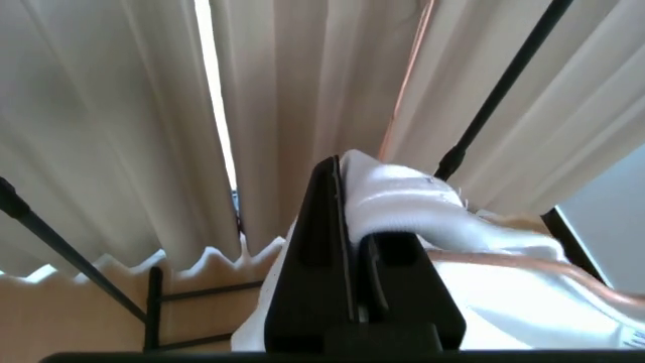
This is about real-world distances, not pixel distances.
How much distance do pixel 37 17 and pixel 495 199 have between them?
1.442 metres

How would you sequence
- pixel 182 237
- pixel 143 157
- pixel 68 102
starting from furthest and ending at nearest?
pixel 182 237 > pixel 143 157 > pixel 68 102

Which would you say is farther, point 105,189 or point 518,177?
point 518,177

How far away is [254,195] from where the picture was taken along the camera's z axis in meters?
0.914

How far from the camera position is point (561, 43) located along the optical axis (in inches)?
26.25

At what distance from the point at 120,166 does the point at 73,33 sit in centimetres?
31.3

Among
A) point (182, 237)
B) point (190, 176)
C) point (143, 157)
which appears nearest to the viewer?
point (143, 157)

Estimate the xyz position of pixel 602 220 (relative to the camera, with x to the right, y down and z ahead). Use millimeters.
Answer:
(1099, 147, 1240)

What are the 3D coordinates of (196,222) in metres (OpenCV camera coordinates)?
(-0.395, 0.128, 1.043)

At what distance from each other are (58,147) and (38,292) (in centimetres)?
77.6

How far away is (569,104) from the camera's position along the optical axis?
84.1cm

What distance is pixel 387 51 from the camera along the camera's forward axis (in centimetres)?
63.4

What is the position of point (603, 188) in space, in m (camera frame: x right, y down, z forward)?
(1.094, 0.021, 1.230)

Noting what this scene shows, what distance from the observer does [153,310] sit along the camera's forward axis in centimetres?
108.4

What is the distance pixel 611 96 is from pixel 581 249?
74.7 cm

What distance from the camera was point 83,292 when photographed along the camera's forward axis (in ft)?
3.608

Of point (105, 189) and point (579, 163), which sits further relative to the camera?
point (579, 163)

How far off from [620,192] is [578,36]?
84.3 centimetres

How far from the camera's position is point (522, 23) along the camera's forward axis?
619 millimetres

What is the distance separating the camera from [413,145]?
0.933 metres

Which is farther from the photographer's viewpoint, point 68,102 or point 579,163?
point 579,163

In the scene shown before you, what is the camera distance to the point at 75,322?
104.4 cm

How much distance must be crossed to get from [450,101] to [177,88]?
61.3 centimetres
